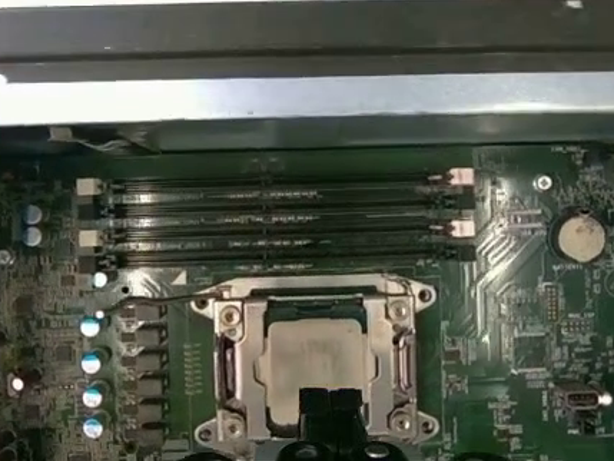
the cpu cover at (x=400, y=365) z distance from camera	23.9 cm
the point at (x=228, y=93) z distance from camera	8.9 cm
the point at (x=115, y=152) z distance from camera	22.9 cm
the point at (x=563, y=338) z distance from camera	24.7 cm
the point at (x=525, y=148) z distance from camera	24.1 cm
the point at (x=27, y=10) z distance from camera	8.6 cm
